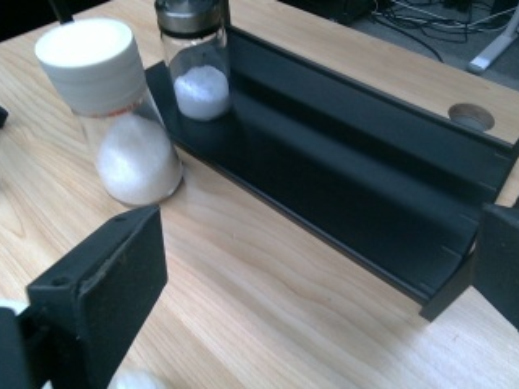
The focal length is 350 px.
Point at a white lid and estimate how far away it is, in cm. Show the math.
Location: (86, 51)
Edge pixels: (76, 22), (107, 112)
Size in pixels = √((107 - 76)² + (112 - 22)²) = 95 px
True size ≈ 6.1 cm
Depth = focal length · true size / size in pixels = 350 · 6.1 / 95 = 22.5 cm
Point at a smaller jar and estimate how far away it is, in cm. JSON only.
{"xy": [188, 18], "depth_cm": 28.2}
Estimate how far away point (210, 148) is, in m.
0.34
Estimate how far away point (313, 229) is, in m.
0.28
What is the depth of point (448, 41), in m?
1.86
